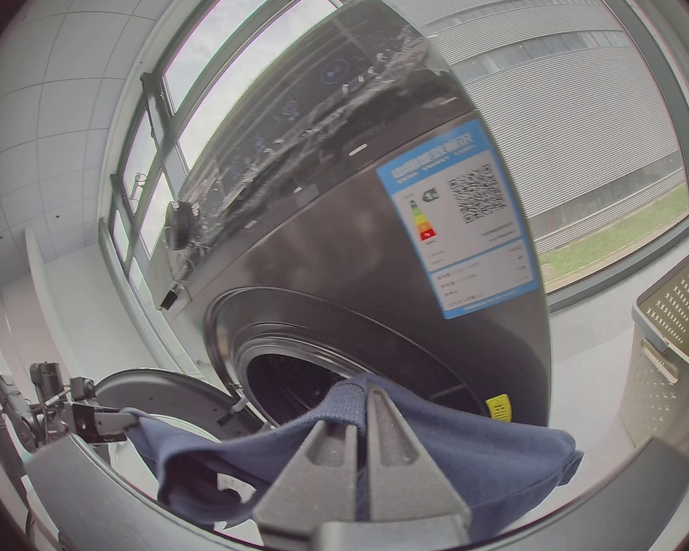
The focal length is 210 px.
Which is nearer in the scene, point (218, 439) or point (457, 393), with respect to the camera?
point (457, 393)

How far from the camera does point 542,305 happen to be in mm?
113

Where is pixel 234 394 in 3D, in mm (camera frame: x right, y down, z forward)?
(-232, 249, 378)

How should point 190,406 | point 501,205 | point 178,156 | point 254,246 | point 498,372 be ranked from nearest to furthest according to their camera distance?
point 501,205, point 498,372, point 254,246, point 190,406, point 178,156

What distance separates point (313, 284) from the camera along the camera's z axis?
0.605 feet

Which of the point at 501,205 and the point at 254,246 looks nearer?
the point at 501,205

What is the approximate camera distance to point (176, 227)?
0.662 feet

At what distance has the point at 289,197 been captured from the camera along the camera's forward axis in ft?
0.516

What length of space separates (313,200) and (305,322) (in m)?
0.124

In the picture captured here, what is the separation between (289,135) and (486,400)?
11.17 inches

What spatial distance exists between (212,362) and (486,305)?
1.499ft

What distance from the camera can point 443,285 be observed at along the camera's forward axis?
139mm

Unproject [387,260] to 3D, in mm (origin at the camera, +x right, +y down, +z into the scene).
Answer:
(31, -11, 149)

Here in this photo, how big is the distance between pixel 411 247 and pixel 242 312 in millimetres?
225

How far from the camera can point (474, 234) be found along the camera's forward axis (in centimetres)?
11.8

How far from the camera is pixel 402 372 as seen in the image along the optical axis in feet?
0.619

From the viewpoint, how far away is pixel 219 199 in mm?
186
